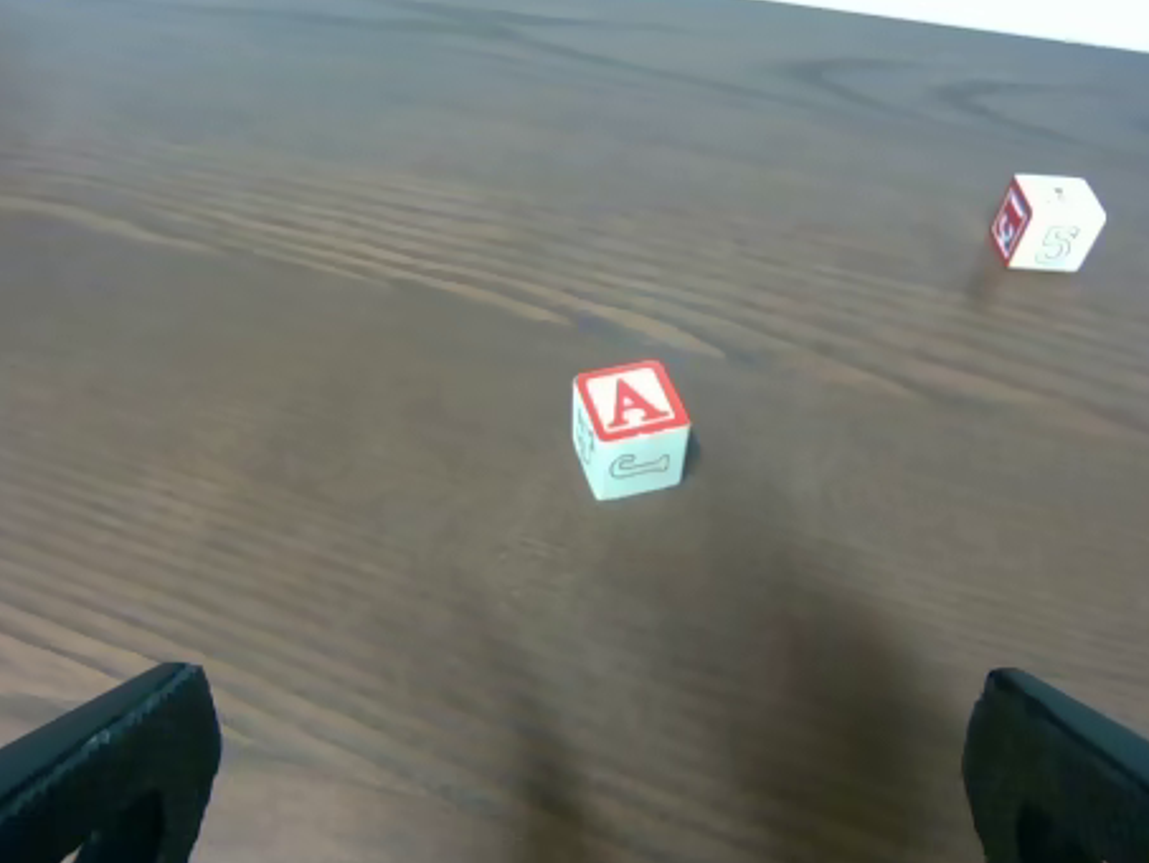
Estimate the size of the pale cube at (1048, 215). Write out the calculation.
Real size: about 3.9 cm
Endpoints: (1046, 269), (1051, 175)
Apparent size = sqrt((1051 - 1046)^2 + (269 - 175)^2) = 94 px
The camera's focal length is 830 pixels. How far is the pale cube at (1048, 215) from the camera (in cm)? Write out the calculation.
Distance from the camera = focal length * real size / apparent size = 830 * 3.9 / 94 = 34.4 cm
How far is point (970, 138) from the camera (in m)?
0.428
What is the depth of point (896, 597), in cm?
24.7
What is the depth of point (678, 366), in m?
0.310
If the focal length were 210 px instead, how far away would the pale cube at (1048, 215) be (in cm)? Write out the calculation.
Distance from the camera = focal length * real size / apparent size = 210 * 3.9 / 94 = 8.7 cm
